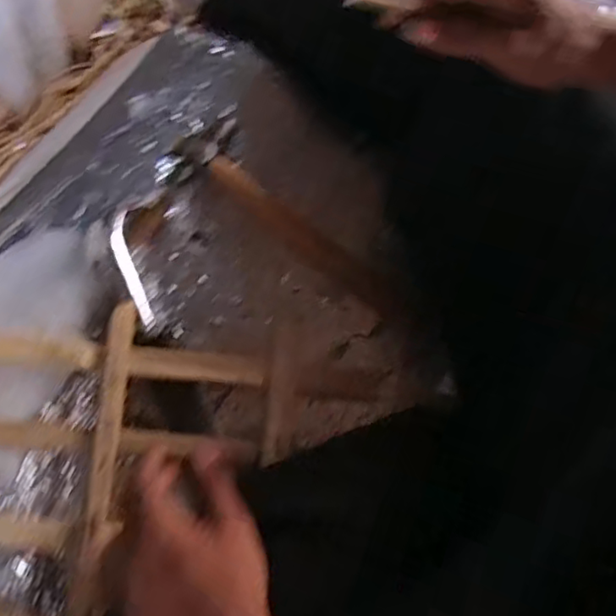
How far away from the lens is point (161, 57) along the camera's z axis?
62.1 centimetres

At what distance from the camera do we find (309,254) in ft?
1.839

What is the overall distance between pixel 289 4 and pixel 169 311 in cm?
34.0

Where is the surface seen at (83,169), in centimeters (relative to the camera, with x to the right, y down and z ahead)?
(-21.4, -13.2, 57.0)

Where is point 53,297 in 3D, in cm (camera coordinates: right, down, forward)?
(-22.1, -1.0, 52.4)

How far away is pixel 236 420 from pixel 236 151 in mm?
244

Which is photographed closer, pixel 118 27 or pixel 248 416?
pixel 248 416

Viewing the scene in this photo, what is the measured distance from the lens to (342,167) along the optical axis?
23.67 inches

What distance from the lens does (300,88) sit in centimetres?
61.4

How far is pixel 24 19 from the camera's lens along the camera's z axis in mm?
972

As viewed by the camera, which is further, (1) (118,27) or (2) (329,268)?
(1) (118,27)

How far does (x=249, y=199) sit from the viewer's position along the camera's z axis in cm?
56.4

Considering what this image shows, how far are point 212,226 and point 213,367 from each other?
132 millimetres

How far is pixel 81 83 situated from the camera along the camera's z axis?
3.563 ft

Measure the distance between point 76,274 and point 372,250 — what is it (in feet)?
0.859

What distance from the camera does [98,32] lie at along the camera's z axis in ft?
3.950

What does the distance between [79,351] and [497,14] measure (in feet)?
1.275

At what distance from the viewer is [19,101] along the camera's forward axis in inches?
41.22

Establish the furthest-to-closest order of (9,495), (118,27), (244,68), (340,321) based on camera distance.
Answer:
(118,27) → (244,68) → (340,321) → (9,495)

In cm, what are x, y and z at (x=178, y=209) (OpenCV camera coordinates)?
(-11.9, -9.1, 55.9)

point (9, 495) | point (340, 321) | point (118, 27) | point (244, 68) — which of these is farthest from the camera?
point (118, 27)

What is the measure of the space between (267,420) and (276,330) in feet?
0.253

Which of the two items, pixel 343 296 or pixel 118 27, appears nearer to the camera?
pixel 343 296
